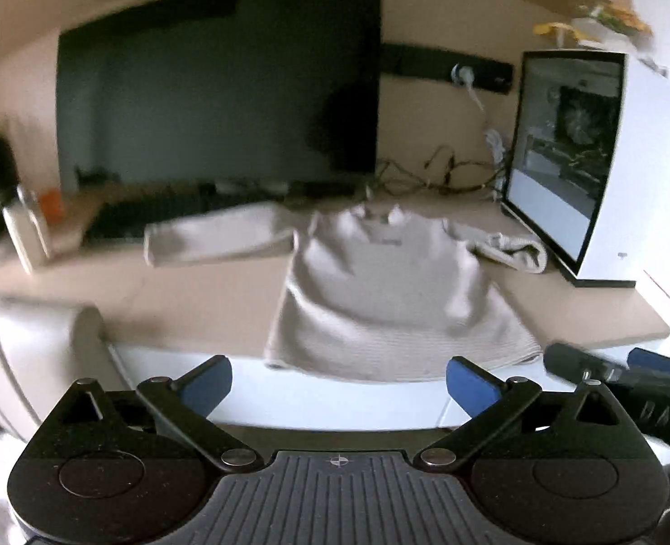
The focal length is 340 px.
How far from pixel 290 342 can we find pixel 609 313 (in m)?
0.523

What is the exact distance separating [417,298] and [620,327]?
1.197ft

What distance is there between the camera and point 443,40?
0.624m

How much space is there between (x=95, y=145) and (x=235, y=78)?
341 mm

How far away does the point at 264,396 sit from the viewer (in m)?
0.418

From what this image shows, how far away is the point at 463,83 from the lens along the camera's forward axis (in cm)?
67.1

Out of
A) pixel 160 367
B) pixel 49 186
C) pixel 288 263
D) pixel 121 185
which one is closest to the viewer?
pixel 160 367

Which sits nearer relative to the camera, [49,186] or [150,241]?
[150,241]

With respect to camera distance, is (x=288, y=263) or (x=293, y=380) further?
(x=288, y=263)

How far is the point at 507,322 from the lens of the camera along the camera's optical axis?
1.326ft

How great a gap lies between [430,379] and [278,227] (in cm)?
35.0

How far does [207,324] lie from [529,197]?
681 millimetres

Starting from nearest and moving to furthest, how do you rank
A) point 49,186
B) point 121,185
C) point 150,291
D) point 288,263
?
1. point 150,291
2. point 288,263
3. point 121,185
4. point 49,186

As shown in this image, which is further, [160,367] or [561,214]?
[561,214]

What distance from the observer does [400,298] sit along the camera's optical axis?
1.486 ft

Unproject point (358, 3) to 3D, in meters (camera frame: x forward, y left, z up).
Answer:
(0.462, -0.040, 0.475)

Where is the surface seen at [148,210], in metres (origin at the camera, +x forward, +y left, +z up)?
(0.596, 0.371, 0.124)

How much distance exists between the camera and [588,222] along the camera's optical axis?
45.2 cm

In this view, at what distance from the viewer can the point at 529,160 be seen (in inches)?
25.24

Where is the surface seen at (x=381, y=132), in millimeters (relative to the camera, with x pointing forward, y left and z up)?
(755, -110, 332)

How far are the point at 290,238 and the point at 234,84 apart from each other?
30.5cm

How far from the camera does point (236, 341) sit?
1.260ft

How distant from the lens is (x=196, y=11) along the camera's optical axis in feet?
1.484
